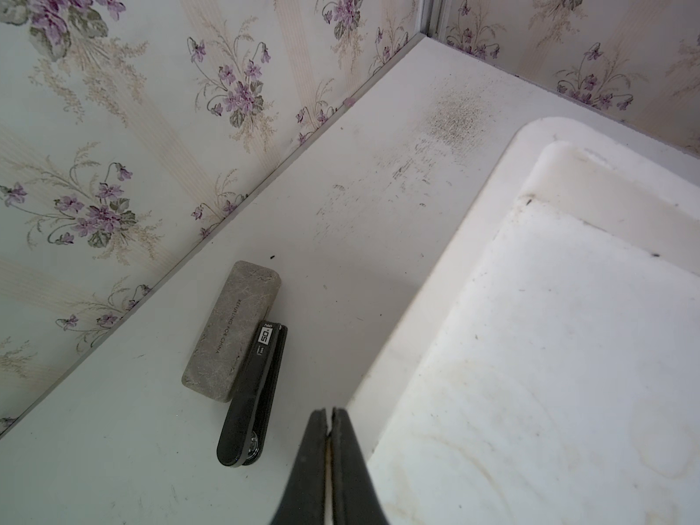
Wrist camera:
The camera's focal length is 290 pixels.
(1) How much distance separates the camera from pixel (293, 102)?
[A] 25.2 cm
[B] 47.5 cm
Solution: B
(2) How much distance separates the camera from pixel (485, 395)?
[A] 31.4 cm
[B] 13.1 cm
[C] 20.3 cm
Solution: B
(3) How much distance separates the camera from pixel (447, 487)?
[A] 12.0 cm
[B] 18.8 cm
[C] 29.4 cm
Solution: A
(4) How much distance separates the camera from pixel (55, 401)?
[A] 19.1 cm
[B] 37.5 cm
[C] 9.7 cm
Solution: B
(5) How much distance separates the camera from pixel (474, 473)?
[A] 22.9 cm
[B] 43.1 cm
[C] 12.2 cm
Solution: C
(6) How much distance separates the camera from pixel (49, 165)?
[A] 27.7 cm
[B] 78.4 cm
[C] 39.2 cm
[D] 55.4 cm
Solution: A
